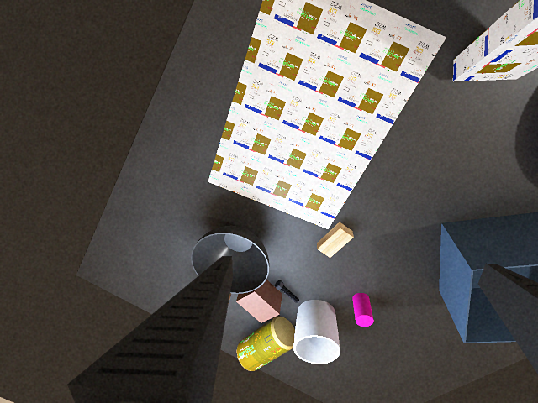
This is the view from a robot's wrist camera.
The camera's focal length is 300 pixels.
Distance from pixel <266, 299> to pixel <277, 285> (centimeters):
3.3
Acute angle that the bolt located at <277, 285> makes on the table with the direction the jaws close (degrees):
46
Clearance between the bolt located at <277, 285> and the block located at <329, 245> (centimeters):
10.9
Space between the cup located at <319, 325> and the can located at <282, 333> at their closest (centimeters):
1.6
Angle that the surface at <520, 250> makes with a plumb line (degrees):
0
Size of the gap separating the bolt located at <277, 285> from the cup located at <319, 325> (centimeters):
1.5
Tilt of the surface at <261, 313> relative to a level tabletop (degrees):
0
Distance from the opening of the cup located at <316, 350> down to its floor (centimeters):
7.5
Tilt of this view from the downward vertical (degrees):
31
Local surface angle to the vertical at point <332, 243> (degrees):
90
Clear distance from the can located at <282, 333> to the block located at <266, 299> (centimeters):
2.6
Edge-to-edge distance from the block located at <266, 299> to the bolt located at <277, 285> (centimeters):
0.7
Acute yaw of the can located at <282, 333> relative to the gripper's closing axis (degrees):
51
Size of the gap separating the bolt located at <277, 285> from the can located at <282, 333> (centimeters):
5.4
